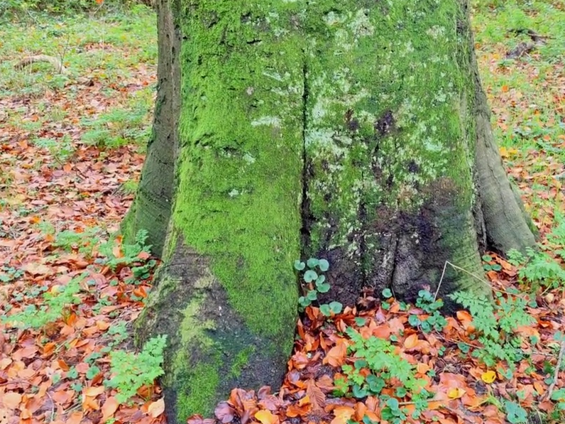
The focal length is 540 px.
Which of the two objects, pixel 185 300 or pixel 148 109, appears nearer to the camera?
pixel 185 300

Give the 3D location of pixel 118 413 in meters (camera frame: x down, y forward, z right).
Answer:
(0.96, 2.67, -0.77)

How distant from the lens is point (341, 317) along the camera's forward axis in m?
3.00

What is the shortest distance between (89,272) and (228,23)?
2047mm

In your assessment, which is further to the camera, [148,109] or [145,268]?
[148,109]

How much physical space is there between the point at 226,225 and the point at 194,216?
0.18 meters

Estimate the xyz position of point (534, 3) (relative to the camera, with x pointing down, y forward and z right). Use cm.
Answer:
(-475, 1167, 572)

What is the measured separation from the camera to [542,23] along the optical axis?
10.0 metres

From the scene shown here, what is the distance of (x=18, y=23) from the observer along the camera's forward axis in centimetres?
1323

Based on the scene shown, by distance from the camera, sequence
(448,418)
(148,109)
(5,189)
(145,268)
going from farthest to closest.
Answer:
(148,109) → (5,189) → (145,268) → (448,418)

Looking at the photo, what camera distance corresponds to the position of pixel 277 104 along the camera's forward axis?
2823mm

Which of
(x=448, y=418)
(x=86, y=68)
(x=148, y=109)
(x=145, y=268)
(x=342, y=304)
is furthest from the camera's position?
(x=86, y=68)

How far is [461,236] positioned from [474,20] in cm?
974

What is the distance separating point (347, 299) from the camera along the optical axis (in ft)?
10.0

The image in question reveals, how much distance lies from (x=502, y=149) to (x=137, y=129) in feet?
13.8

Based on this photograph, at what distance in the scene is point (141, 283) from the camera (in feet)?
12.1

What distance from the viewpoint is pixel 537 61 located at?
8.10 m

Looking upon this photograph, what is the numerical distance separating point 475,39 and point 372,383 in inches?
338

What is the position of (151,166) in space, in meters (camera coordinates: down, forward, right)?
(-0.31, 3.82, -0.88)

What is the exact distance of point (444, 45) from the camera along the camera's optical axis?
2877 mm

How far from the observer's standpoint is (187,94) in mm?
3010

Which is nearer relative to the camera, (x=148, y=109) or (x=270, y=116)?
(x=270, y=116)

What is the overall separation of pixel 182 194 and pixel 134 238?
1.14m
